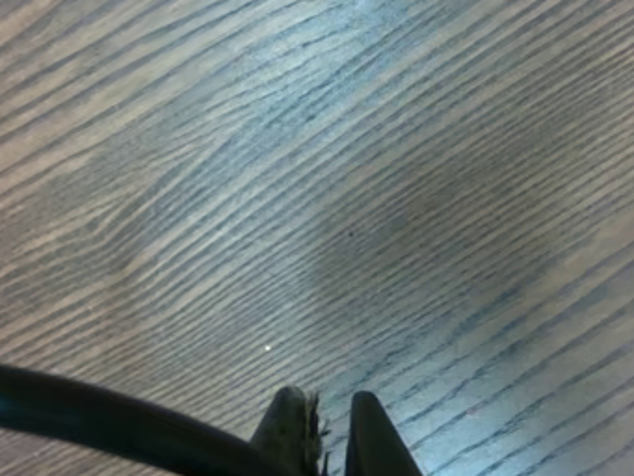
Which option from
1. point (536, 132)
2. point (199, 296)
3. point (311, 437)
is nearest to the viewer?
point (311, 437)

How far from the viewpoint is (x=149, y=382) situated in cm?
22.0

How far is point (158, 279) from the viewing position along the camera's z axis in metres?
0.21

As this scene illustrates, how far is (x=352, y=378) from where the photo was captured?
8.35 inches

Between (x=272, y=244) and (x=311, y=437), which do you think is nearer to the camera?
(x=311, y=437)

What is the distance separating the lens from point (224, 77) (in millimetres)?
198

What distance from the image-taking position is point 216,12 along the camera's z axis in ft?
0.64

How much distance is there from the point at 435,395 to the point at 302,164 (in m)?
0.09

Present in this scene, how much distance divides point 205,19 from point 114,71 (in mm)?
35

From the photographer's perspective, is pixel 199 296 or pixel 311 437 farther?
pixel 199 296

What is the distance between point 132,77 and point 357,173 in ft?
0.27

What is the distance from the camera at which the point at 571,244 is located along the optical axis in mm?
197

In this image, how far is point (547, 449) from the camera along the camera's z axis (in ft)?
0.69

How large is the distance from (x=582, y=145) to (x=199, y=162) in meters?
0.13

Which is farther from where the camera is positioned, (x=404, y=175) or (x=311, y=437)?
(x=404, y=175)

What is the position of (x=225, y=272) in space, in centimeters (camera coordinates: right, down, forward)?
(-3.1, 1.1, 21.0)

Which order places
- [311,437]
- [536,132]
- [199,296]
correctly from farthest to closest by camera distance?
[199,296], [536,132], [311,437]

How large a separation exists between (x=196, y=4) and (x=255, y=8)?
0.065 feet

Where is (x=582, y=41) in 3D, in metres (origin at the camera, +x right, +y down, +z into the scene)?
(0.085, -0.063, 0.185)

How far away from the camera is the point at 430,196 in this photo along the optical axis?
198mm

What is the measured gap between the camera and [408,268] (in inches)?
8.00

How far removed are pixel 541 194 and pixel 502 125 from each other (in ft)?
0.09

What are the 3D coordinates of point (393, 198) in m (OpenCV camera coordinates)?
(0.026, -0.013, 0.199)
